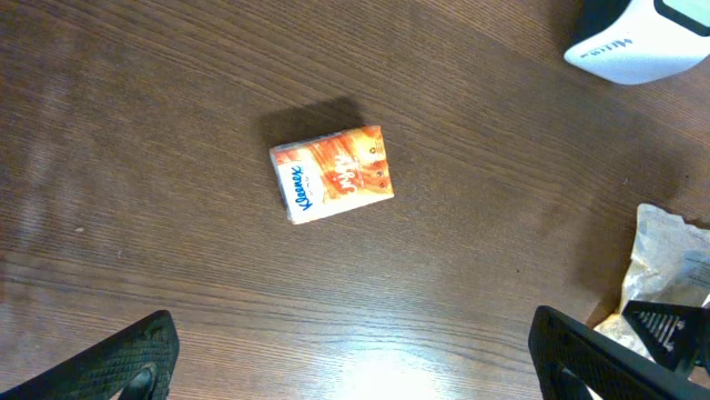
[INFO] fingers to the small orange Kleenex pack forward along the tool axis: 15.3 cm
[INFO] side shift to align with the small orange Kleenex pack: 1.5 cm left
